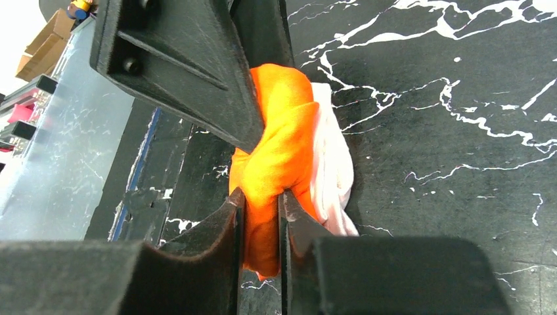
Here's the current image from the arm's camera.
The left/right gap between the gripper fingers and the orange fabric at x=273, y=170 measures 0.005 meters to the right.
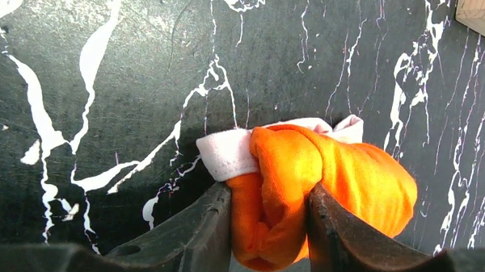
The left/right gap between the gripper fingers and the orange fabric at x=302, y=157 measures 0.013 meters to the right.
